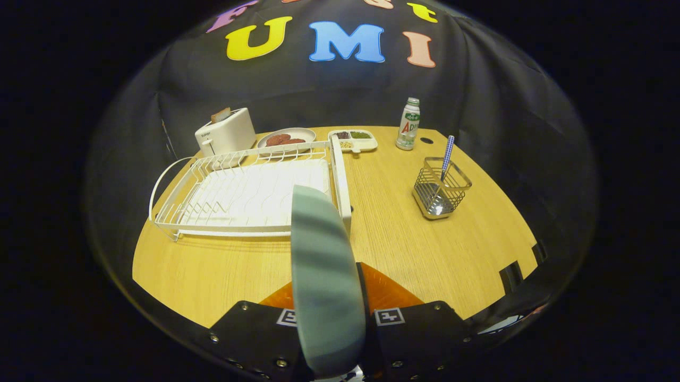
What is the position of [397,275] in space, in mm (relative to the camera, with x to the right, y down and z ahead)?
(78, 132, 227)

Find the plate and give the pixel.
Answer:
[324,286]

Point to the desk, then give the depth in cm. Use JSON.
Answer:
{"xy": [404, 244], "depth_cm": 27.1}

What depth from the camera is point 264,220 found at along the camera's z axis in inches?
11.87

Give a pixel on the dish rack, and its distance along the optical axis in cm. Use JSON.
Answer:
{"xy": [244, 191], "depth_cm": 35.9}

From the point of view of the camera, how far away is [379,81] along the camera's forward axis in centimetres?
62.5

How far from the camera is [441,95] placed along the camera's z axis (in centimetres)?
68.3

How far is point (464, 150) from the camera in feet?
2.68

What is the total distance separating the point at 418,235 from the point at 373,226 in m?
0.08

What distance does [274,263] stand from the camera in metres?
0.25

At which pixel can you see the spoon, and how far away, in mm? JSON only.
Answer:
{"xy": [447, 154], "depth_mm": 286}

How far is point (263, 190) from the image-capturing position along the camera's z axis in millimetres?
365

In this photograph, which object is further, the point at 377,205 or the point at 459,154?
the point at 459,154

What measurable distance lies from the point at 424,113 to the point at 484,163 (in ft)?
1.50

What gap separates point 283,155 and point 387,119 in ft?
2.00

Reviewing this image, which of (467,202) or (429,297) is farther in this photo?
(467,202)

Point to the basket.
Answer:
[440, 191]

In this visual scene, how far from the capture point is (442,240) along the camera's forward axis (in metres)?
0.27

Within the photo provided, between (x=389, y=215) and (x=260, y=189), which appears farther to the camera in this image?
(x=260, y=189)

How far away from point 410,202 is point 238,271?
0.36 meters

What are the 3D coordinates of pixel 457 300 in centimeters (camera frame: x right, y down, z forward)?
(17.3, 18.1, 17.8)

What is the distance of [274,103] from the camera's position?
60.0 cm
